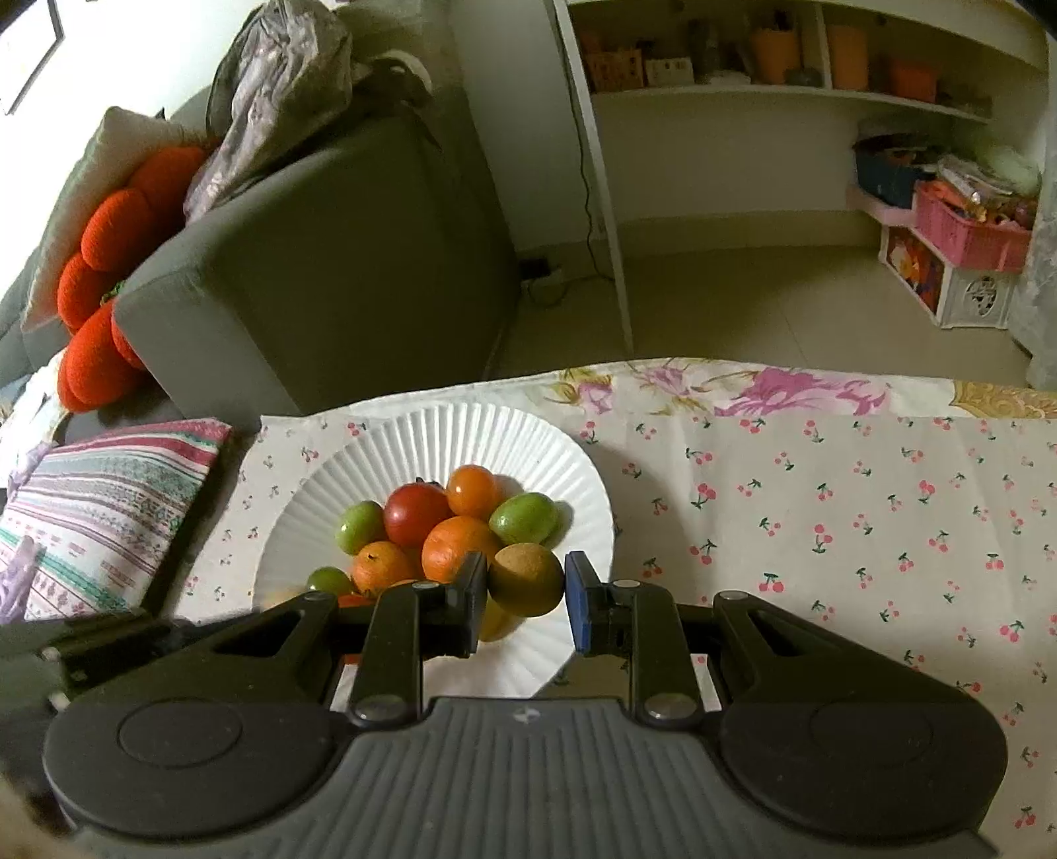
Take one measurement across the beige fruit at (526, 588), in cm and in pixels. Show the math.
Actual span ≈ 2.1 cm
Edge pixels: (526, 542), (526, 616)
Apparent span = 616 − 542 = 74 px
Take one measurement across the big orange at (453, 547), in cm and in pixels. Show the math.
Actual span ≈ 4.0 cm
Edge pixels: (422, 562), (491, 531)
Apparent span = √((491 − 422)² + (562 − 531)²) = 76 px
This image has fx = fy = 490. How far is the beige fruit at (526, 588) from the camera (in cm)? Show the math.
Depth = focal length × actual span / apparent span = 490 × 2.1 / 74 = 13.9 cm
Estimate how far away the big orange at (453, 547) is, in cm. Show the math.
Depth = focal length × actual span / apparent span = 490 × 4.0 / 76 = 25.8 cm
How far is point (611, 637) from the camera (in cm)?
9.6
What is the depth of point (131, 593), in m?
0.290
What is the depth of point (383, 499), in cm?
30.5
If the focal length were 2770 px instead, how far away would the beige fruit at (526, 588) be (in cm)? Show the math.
Depth = focal length × actual span / apparent span = 2770 × 2.1 / 74 = 78.6 cm
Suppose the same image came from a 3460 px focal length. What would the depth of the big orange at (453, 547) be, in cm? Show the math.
Depth = focal length × actual span / apparent span = 3460 × 4.0 / 76 = 182.1 cm
